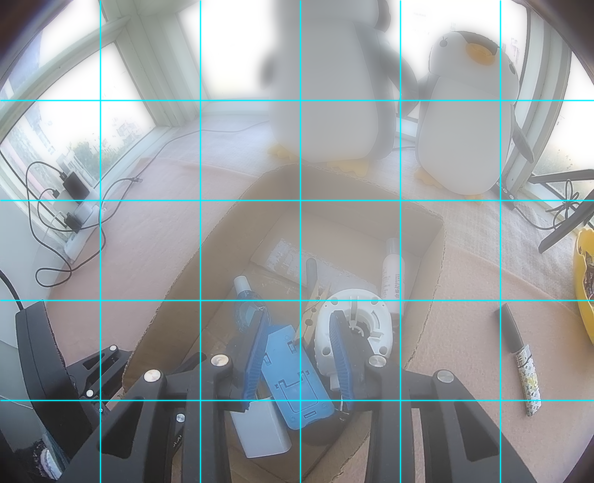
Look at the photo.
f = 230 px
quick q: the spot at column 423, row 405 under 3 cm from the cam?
No.

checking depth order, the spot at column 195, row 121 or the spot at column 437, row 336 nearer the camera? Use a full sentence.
Depth-wise, of the spot at column 195, row 121 and the spot at column 437, row 336, the nearer is the spot at column 437, row 336.

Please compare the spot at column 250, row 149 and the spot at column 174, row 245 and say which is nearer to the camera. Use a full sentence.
Between the spot at column 250, row 149 and the spot at column 174, row 245, the one closer to the camera is the spot at column 174, row 245.

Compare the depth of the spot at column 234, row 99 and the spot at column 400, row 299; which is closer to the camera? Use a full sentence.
Of the spot at column 234, row 99 and the spot at column 400, row 299, the shallower in depth is the spot at column 400, row 299.

